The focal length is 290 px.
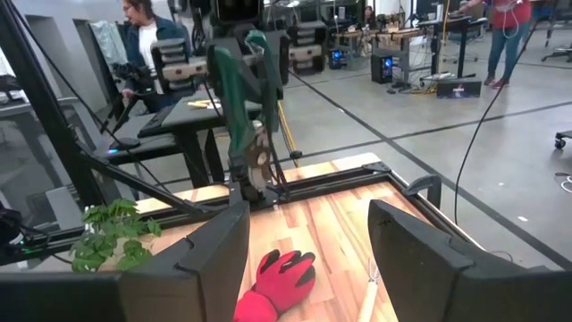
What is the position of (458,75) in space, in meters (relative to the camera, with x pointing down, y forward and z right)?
(-1.325, 4.355, 2.661)

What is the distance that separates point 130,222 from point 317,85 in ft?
17.989

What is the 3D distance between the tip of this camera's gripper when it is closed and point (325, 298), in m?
0.429

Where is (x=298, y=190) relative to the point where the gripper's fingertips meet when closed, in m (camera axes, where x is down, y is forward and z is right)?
(0.056, 0.660, 0.031)

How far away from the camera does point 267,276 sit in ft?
1.542

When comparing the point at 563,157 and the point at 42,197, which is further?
the point at 563,157

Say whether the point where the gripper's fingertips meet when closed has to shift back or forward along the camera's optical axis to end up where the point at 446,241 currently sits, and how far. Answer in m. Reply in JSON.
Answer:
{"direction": "back", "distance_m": 0.037}

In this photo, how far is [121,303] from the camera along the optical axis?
0.115ft

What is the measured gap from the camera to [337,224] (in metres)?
0.648

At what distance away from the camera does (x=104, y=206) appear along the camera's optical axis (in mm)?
620

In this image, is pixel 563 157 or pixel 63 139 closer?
pixel 63 139

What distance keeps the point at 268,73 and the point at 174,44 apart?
105 millimetres

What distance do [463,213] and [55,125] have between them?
216.6 cm

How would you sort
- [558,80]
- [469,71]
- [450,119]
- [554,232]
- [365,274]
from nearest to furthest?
[365,274] → [554,232] → [450,119] → [558,80] → [469,71]

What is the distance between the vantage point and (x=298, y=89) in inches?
221.49

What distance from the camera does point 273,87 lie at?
9.64 inches

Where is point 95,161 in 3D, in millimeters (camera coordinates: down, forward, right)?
(-3, 625, -410)

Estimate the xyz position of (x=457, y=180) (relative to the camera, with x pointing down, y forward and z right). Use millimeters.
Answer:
(131, 2144, 1301)

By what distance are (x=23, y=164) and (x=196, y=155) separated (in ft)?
2.180

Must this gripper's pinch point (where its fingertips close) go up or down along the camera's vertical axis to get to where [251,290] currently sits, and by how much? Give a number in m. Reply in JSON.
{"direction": "down", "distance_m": 0.187}

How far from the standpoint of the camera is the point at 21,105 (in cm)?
104.9

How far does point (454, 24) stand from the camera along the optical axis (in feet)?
13.294

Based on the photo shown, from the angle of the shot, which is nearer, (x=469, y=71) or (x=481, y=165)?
(x=481, y=165)

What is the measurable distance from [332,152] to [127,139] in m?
2.155

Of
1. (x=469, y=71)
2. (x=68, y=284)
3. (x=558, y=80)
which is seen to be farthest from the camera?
(x=469, y=71)

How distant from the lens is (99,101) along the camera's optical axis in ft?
16.778

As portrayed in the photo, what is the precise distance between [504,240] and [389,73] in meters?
4.108
